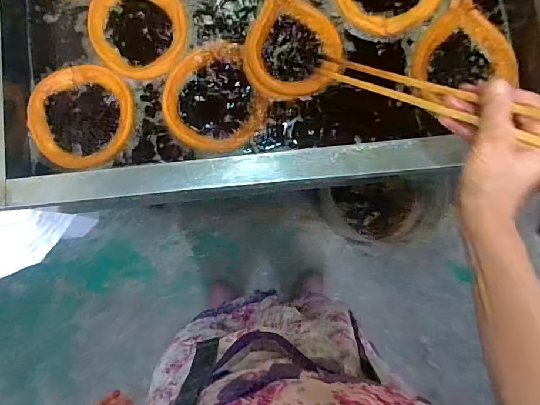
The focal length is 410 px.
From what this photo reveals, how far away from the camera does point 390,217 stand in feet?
4.242

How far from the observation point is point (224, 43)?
0.637 m

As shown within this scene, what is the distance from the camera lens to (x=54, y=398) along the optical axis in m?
1.396

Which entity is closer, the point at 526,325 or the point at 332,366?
the point at 526,325

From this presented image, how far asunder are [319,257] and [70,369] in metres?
0.979

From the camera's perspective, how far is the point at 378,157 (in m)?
0.549

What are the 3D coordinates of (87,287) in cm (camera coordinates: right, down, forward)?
(-65.1, 30.2, 137.2)

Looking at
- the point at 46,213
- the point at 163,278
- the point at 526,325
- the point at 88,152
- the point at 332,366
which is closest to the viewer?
the point at 526,325

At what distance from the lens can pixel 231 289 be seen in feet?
4.646

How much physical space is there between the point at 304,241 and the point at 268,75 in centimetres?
85.9

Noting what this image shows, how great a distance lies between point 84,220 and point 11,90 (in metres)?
0.807

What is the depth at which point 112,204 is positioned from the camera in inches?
52.43

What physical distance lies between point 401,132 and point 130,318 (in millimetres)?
1112

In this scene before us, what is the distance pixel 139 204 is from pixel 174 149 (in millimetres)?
819

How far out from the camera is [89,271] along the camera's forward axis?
1360 mm

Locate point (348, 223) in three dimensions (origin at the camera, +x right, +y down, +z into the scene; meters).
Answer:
(0.235, 0.063, 1.322)

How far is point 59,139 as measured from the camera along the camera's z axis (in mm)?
621

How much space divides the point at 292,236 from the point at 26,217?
830mm

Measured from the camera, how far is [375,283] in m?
1.384

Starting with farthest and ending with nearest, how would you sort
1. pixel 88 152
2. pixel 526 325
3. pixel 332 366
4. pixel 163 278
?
pixel 163 278 → pixel 88 152 → pixel 332 366 → pixel 526 325

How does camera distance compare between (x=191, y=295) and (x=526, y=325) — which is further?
(x=191, y=295)

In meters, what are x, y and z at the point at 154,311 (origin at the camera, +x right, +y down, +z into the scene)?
(-0.405, 0.377, 1.378)
